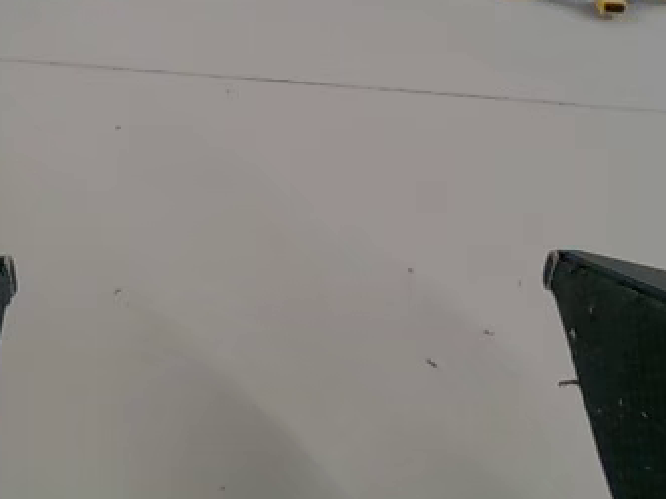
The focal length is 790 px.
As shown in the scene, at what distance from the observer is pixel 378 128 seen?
313 mm

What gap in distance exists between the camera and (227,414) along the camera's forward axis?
164 millimetres

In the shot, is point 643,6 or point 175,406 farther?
point 643,6

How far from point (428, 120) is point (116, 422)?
0.668ft

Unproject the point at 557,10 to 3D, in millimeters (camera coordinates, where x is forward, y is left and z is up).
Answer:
(495, -137, 147)

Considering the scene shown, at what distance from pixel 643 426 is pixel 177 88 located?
286mm

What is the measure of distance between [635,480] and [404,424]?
0.08 metres

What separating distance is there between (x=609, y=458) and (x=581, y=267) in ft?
0.07

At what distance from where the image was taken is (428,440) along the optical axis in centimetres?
15.9

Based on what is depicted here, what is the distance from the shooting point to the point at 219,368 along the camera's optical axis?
17.6cm

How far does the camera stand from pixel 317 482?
5.87 inches

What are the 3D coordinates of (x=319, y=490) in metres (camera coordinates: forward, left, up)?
(0.148, 0.003, -0.045)

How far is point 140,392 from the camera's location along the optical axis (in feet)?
0.55

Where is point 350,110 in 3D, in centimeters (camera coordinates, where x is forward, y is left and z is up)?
(32.7, -0.7, 5.8)

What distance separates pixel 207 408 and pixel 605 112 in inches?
9.64

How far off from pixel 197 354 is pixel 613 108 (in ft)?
0.79

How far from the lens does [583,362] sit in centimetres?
9.9

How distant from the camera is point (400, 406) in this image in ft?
0.55

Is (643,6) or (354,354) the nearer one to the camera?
(354,354)

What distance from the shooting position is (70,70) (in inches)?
13.63
